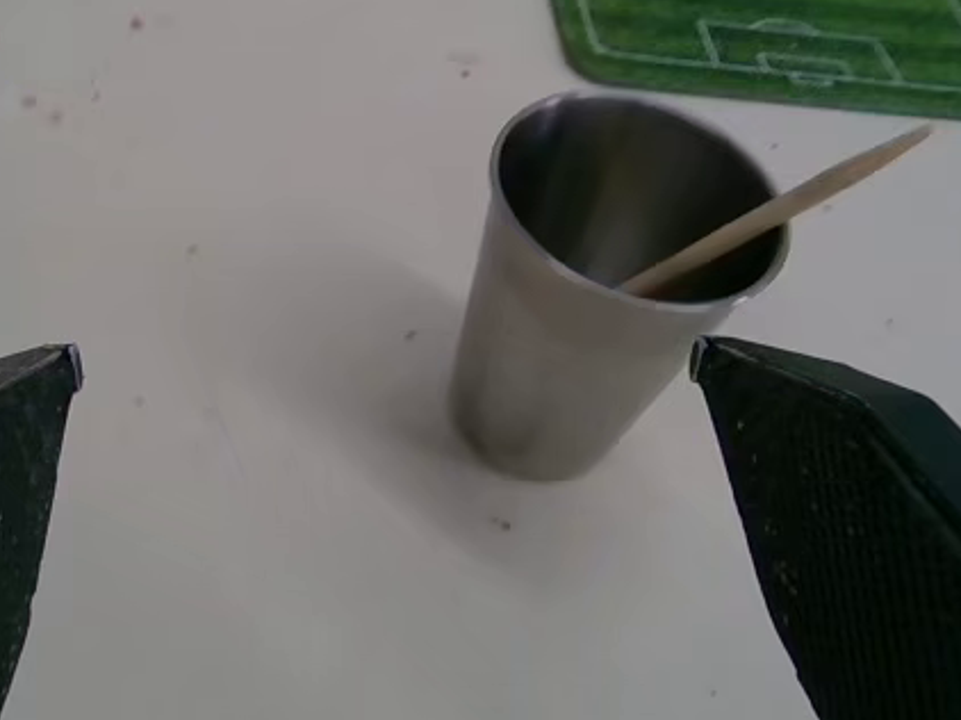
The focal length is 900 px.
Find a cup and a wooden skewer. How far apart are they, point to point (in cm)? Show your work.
Cup: at (593, 299), depth ≈ 19.2 cm
Wooden skewer: at (775, 217), depth ≈ 19.2 cm
Offset in the image plane ≈ 4.3 cm
Depth offset = 19.2 - 19.2 = 0.0 cm
Straight-line distance = sqrt(offset in the image plane^2 + depth offset^2) = sqrt(4.3^2 + 0.0^2) = 4.3 cm
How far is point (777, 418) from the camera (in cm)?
8.8
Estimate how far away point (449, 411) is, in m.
0.266
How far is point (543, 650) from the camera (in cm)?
22.6
